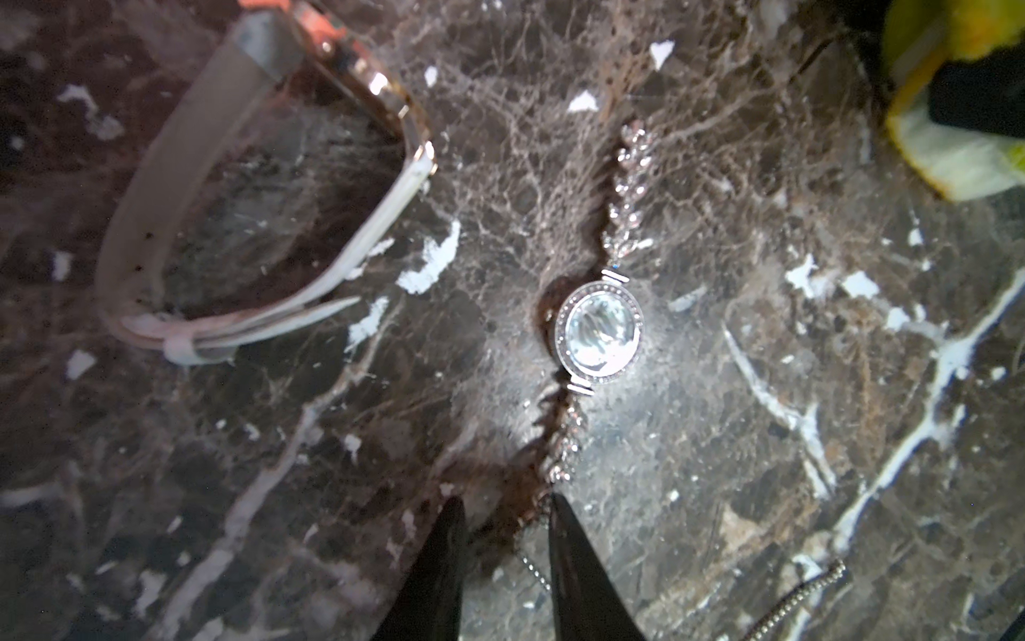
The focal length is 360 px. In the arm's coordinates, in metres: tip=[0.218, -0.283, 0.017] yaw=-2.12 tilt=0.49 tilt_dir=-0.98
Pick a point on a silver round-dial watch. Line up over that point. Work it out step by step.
Silver round-dial watch: pixel (599, 333)
Where the gripper would land: (500, 503)
Gap right in the picture ~ 0.029 m
Gap up in the picture ~ 0.044 m
Picture right, in the arm's axes = (cos(yaw), sin(yaw)) = (cos(-2.12), sin(-2.12)) = (-0.522, -0.853)
Picture up, in the arm's axes = (-sin(yaw), cos(yaw)) = (0.853, -0.522)
Move = gap right * picture right + gap up * picture up = 0.029 * (-0.522, -0.853) + 0.044 * (0.853, -0.522) = (0.022, -0.048) m
Target = tip + move = (0.218, -0.283) + (0.022, -0.048) = (0.240, -0.331) m
Distance to move = sqrt(0.022**2 + (-0.048)**2) = 0.053 m
Lined up already (within 0.02 m)? 0.053 >= 0.02, so no
